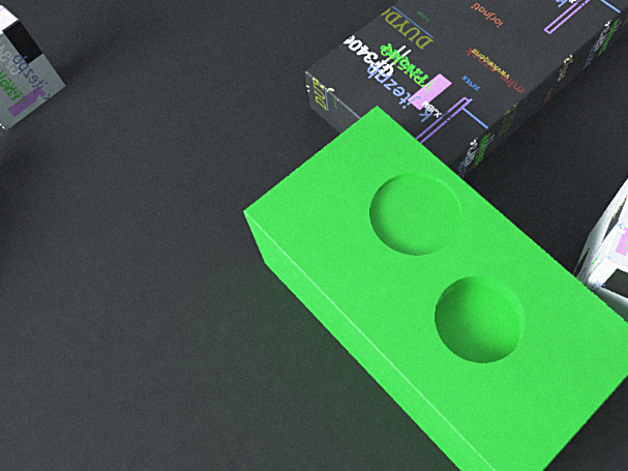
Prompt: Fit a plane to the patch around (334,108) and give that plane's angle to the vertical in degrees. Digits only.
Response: 0

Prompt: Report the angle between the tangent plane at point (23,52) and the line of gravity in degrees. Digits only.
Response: 0

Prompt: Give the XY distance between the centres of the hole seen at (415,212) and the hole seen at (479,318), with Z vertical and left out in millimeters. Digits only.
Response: 54

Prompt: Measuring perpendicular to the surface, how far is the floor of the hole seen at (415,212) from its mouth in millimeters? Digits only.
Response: 4

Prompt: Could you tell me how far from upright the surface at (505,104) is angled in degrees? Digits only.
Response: 89

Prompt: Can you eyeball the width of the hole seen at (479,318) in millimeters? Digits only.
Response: 37

